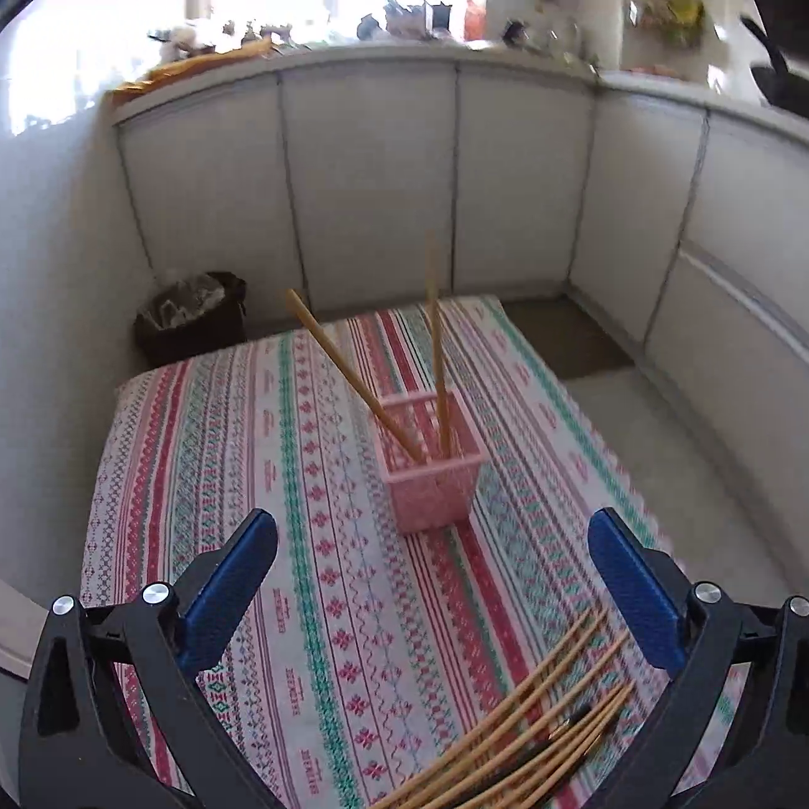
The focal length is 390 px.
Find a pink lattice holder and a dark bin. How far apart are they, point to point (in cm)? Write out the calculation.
Pink lattice holder: at (433, 495), depth: about 28.4 cm
Dark bin: at (218, 327), depth: about 67.2 cm
Offset across the image: about 49.0 cm
Depth offset = 67.2 - 28.4 = 38.8 cm
Distance = sqrt(offset across the image^2 + depth offset^2) = sqrt(49.0^2 + 38.8^2) = 62.5 cm
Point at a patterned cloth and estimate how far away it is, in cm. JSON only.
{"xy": [374, 644], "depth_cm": 25.7}
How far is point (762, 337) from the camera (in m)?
0.53
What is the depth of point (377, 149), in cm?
72.7
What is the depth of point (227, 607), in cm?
7.2
